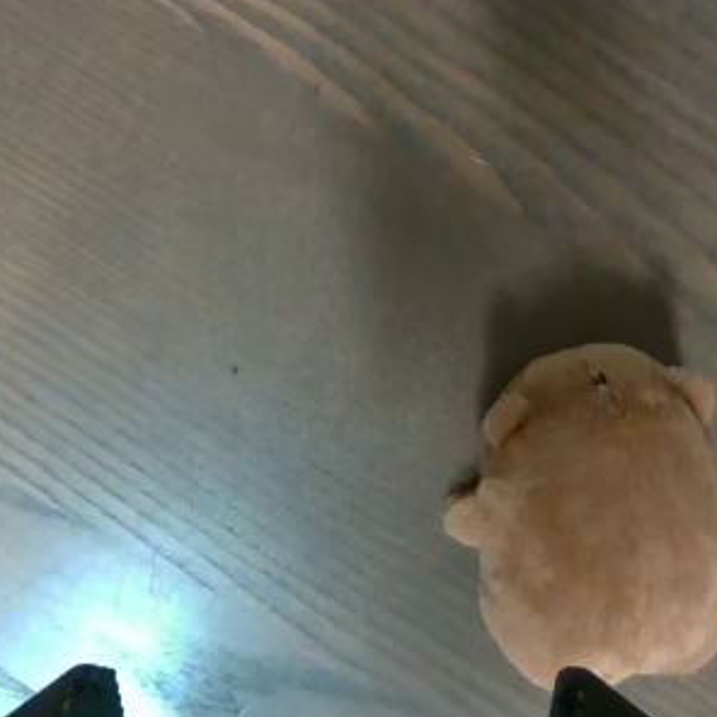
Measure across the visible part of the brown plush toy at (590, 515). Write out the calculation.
Actual span ≈ 10.3 cm
Opposite edges: (558, 354), (623, 677)
Span in the image = √((623 - 558)² + (677 - 354)²) = 329 px
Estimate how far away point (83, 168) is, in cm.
29.0
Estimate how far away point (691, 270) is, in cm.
29.9
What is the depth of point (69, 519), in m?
0.295
